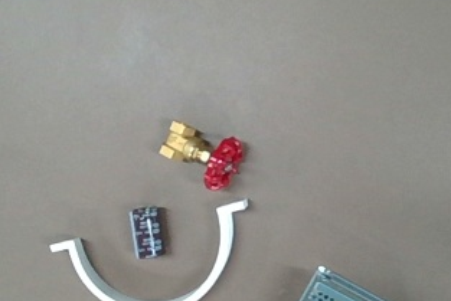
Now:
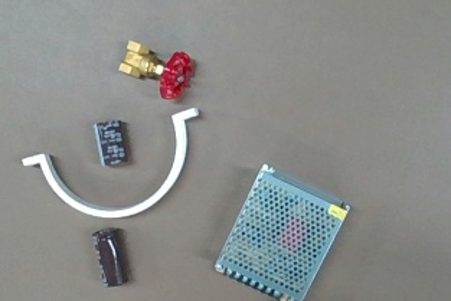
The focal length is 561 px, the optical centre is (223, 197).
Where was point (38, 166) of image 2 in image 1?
[66, 252]
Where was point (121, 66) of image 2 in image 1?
[163, 149]
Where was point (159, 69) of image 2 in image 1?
[204, 156]
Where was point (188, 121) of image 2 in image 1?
[235, 214]
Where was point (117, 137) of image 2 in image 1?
[154, 228]
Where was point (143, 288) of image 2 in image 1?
out of view
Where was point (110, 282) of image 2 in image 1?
out of view
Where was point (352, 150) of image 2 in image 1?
[426, 256]
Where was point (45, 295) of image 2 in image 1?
out of view
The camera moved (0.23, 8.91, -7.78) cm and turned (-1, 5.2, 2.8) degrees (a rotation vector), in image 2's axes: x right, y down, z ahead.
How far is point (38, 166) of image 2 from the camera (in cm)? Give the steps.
Same point in image 1: (66, 252)
Lens distortion: small
Corrected for the turn = (66, 252) rotated by (1, -5.2, -2.8) degrees = (13, 253)
Parallax in y = 253 - 166 = 87 px
Pixels from centre = 253 - 197 = 56 px
Depth = (focal length · move down - pixels from centre · move ahead) / parallax = (561 · 8.91 - 56 · (-7.78)) / 87 = (4998.51 - (-435.68)) / 87 = 5434.19 / 87 = 62.5 cm
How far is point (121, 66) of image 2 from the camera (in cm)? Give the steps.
Same point in image 1: (163, 149)
Lens distortion: small
Corrected for the turn = (163, 149) rotated by (1, -5.2, -2.8) degrees = (108, 143)
Parallax in y = 143 - 66 = 77 px
Pixels from centre = 143 - 197 = -54 px
Depth = (focal length · move down - pixels from centre · move ahead) / parallax = (561 · 8.91 - (-54) · (-7.78)) / 77 = (4998.51 - 420.12) / 77 = 4578.39 / 77 = 59.5 cm
